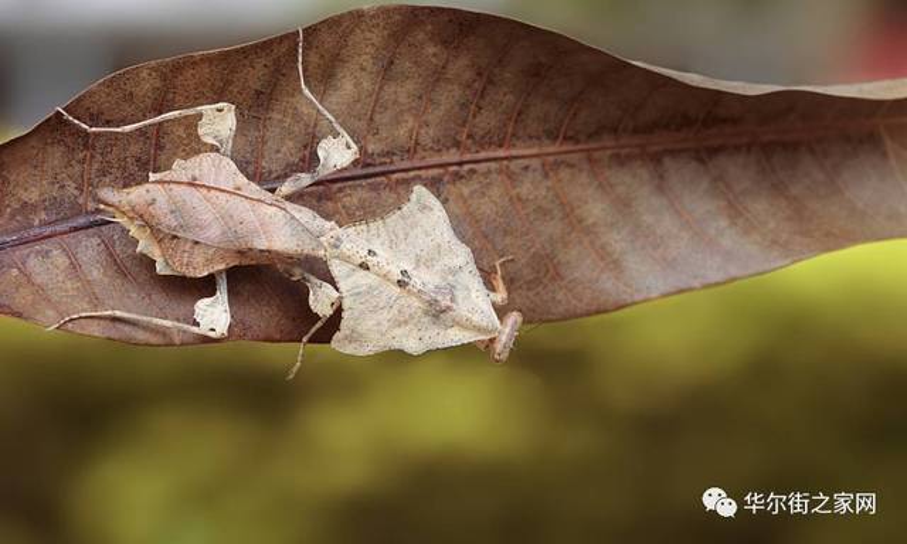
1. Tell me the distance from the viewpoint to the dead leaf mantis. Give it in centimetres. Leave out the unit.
22.6
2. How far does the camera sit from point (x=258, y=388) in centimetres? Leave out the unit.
22.3
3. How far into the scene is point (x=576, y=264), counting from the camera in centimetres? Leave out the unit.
22.6
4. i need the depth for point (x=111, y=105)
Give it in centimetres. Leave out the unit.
20.5
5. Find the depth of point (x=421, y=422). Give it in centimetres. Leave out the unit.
22.3
